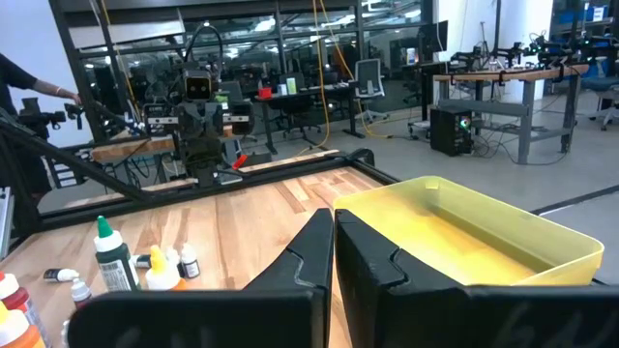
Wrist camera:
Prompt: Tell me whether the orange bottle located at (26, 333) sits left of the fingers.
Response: yes

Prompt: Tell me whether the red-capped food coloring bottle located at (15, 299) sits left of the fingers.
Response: yes

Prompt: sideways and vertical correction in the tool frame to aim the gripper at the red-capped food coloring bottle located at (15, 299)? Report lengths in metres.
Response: 0.299 to the left, then 0.171 down

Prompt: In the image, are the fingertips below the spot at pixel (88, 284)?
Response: no

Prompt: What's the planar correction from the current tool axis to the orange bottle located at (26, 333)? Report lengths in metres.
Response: 0.240 to the left, then 0.158 down

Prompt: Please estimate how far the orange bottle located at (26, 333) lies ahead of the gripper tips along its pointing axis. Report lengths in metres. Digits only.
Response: 0.096

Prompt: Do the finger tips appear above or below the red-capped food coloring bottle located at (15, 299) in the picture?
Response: above

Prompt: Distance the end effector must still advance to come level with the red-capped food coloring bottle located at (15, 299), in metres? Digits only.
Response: 0.149

